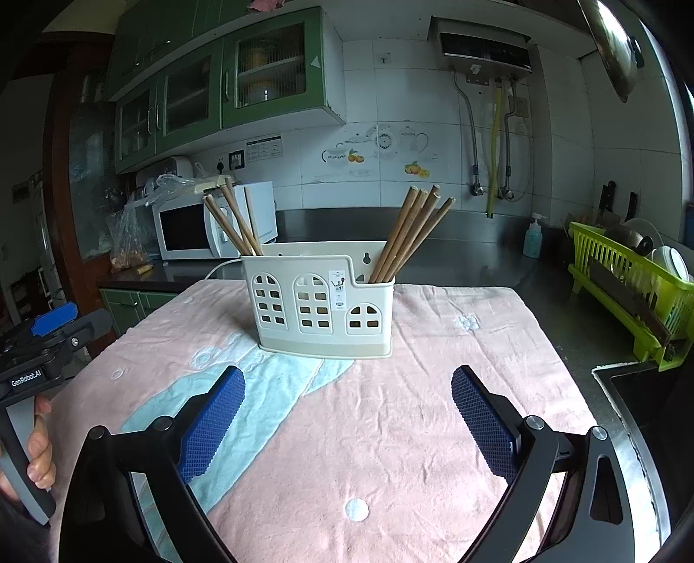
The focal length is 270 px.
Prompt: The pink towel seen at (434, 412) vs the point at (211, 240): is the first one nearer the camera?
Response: Yes

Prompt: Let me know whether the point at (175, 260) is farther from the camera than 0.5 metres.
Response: Yes

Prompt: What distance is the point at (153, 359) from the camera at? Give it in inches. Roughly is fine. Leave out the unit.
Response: 14

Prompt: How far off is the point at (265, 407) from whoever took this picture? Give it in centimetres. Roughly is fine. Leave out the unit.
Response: 28

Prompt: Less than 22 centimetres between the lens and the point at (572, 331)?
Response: No

